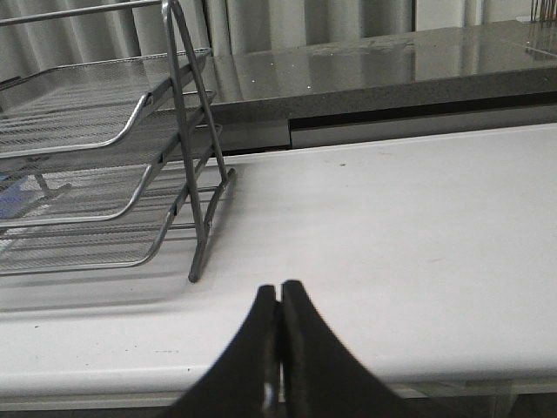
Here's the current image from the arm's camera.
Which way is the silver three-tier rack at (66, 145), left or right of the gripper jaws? Left.
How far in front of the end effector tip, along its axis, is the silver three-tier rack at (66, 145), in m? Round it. 0.27 m.
